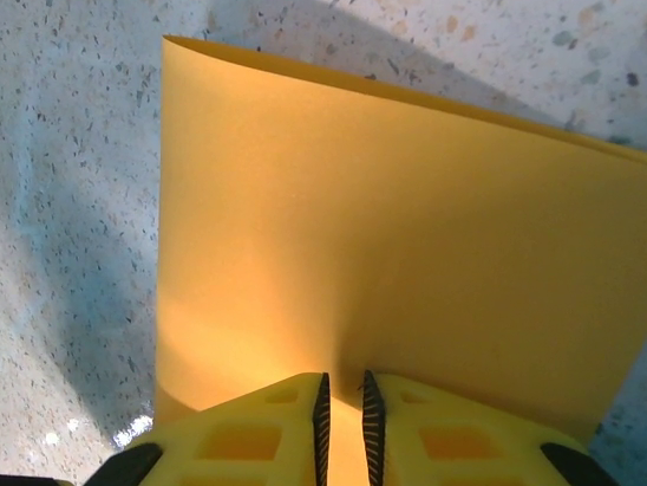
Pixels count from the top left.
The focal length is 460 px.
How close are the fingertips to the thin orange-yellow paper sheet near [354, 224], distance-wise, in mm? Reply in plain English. Straight-line range from the fingertips to the thin orange-yellow paper sheet near [354, 224]: 36mm.
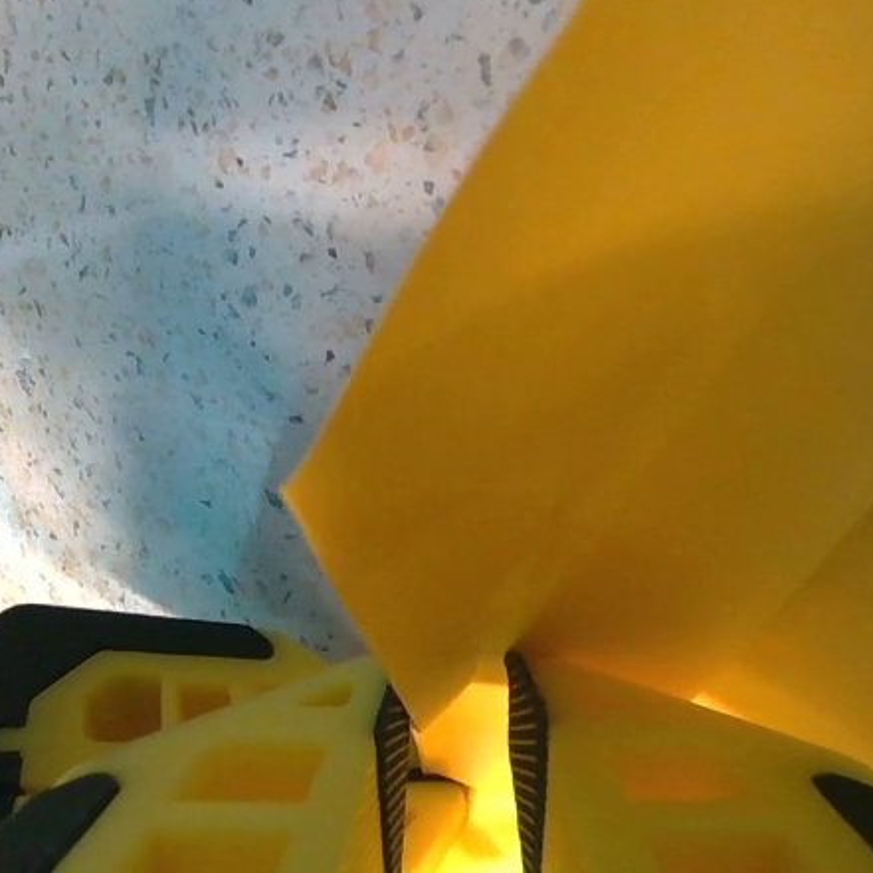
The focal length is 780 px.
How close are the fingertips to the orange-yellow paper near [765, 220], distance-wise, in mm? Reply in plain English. Straight-line range from the fingertips to the orange-yellow paper near [765, 220]: 63mm.
